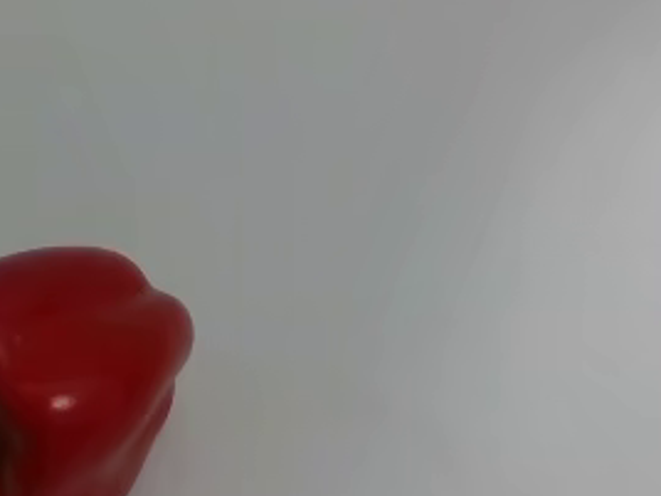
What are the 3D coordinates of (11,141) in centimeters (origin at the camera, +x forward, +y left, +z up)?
(51.7, 11.2, 3.8)

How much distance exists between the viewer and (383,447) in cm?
45.4

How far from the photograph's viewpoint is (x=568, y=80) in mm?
582

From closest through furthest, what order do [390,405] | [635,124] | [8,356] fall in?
[8,356] < [390,405] < [635,124]

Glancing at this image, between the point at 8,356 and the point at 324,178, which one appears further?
the point at 324,178

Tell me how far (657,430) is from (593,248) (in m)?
0.076

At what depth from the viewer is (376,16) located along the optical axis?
0.592 metres

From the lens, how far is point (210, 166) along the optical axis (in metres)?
0.524

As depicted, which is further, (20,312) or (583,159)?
(583,159)

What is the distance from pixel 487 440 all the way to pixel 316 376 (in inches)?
2.19

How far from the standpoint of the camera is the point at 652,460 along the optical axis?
466mm

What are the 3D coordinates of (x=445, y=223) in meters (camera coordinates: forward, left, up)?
(0.522, -0.040, 0.008)

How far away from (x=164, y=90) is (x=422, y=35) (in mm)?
108

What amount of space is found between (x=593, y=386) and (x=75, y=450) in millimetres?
182

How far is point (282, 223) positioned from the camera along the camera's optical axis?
1.675ft

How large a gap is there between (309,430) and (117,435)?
0.083 metres

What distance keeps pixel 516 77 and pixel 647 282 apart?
4.12 inches

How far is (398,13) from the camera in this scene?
59.4 centimetres

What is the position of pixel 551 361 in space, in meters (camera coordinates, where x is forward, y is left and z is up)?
(0.487, -0.071, -0.037)

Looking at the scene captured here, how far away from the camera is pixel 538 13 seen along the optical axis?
60.6 cm

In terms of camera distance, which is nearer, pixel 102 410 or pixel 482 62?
pixel 102 410

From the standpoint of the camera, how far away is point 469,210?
0.527m

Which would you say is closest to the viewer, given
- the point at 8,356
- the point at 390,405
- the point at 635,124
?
the point at 8,356
